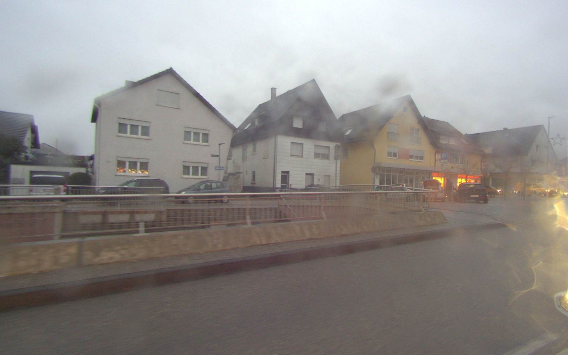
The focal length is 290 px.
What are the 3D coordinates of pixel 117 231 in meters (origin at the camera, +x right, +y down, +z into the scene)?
(-7.05, 2.07, 12.18)

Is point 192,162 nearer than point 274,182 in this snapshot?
Yes

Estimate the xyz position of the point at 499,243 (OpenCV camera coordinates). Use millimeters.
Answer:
(5159, 1479, 7051)

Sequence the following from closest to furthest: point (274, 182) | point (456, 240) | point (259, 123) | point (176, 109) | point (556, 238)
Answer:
point (456, 240) → point (556, 238) → point (176, 109) → point (274, 182) → point (259, 123)

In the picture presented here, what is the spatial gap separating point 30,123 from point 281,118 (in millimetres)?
27055

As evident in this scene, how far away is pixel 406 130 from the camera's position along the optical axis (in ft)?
126

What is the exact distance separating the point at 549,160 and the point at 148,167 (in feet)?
230

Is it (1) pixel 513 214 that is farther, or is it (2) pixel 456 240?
(1) pixel 513 214

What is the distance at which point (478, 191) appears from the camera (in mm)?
20490

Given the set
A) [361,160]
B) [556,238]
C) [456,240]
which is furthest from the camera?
[361,160]

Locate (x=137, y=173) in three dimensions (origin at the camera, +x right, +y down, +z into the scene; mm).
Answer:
(-11313, -470, 22214)

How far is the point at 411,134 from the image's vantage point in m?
39.2

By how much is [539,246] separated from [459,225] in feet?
7.21

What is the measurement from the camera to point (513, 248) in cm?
665

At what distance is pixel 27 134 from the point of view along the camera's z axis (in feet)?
101

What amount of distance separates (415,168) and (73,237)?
38818 mm

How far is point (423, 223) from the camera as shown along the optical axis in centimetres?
881

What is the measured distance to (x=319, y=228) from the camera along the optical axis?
6.79m

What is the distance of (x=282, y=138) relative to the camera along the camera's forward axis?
100ft

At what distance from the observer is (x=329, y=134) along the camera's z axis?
3339 cm

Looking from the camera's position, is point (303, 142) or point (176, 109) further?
point (303, 142)

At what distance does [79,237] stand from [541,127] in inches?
2817

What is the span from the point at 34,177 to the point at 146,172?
6.63 m
